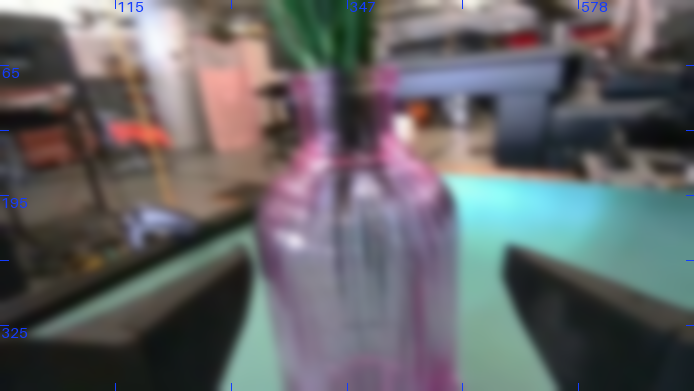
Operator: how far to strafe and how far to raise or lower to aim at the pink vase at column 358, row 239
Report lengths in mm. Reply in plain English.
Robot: 8mm to the left and 16mm up should do it.
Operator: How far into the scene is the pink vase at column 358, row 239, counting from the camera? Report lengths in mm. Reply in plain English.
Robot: Around 88mm.
